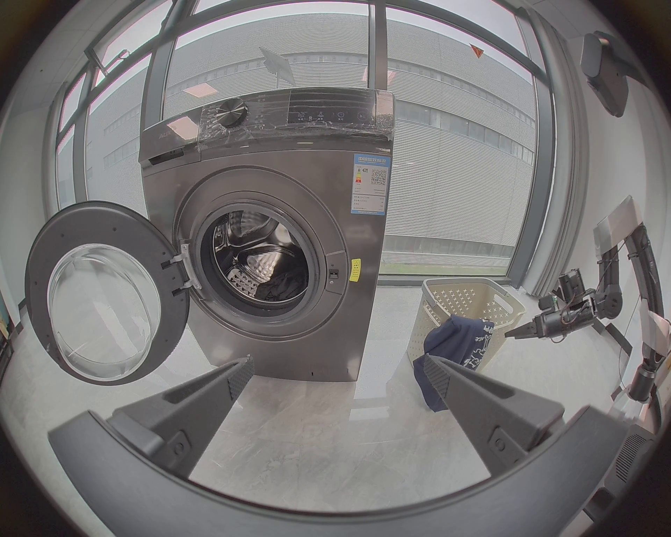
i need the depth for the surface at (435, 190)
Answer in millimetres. The camera depth at the surface at (435, 190) is 1035 millimeters.
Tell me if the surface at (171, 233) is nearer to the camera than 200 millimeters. no
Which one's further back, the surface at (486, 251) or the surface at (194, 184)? Of the two, the surface at (486, 251) and the surface at (194, 184), the farther is the surface at (486, 251).
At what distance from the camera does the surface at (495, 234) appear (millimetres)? The distance between the lens and the surface at (495, 234) is 1166 millimeters.
